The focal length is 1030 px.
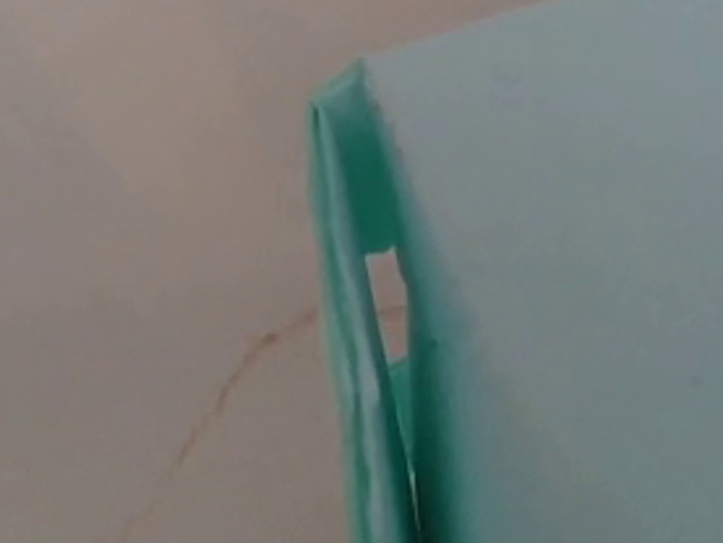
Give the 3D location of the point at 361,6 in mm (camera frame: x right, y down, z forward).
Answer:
(0, -50, 196)

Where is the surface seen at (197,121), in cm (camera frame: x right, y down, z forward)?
(-3.0, -2.7, 19.0)

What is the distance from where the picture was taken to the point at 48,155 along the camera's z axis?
0.190m

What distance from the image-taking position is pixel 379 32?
0.636 ft

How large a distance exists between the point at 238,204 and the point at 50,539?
0.064m

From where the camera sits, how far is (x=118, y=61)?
195 mm

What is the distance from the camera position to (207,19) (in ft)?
0.646

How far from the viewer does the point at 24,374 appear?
0.178 meters

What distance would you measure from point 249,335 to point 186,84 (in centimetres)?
5.0

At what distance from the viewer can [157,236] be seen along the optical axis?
0.184 meters

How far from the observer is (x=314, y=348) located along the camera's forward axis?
17.6 centimetres

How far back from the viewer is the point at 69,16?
0.199 metres

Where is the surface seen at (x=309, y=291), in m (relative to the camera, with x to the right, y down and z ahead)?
(-0.009, 0.003, 0.179)

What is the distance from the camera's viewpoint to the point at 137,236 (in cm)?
18.4
